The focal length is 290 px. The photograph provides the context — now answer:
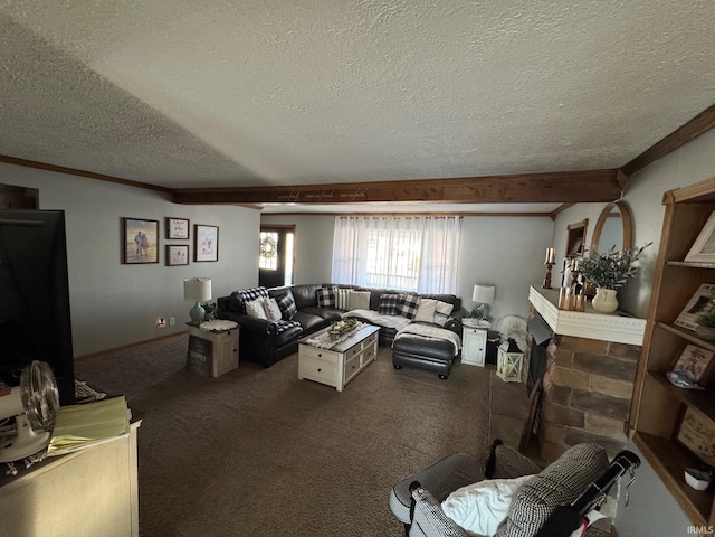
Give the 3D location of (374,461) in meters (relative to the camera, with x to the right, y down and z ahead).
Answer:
(0.13, 1.46, 2.18)

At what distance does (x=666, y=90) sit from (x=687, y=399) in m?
1.29

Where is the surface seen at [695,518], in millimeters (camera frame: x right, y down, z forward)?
(1293, 955, 1104)

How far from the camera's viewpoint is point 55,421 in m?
0.96

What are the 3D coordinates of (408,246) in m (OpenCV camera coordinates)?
(0.97, -0.41, 5.48)

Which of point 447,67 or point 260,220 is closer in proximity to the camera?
point 447,67

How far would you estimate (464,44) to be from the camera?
3.12 feet

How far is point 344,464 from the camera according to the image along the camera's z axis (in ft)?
6.96

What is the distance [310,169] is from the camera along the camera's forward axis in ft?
8.62

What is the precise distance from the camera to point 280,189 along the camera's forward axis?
3.43 metres

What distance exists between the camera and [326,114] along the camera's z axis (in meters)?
1.52

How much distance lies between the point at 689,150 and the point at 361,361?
132 inches

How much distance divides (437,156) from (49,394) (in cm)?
230

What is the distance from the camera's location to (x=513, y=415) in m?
2.62

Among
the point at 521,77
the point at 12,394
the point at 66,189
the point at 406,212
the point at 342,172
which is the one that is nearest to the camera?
the point at 12,394

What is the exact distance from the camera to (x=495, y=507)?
108 cm

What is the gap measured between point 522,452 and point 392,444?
98 centimetres

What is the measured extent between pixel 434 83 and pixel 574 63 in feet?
1.58

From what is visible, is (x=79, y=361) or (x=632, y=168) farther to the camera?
(x=79, y=361)

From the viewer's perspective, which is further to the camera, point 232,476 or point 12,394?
point 232,476

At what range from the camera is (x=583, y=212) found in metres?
3.07

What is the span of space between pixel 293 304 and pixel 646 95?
181 inches

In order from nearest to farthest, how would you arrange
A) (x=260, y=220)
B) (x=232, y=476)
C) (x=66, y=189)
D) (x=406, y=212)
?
(x=232, y=476)
(x=66, y=189)
(x=406, y=212)
(x=260, y=220)
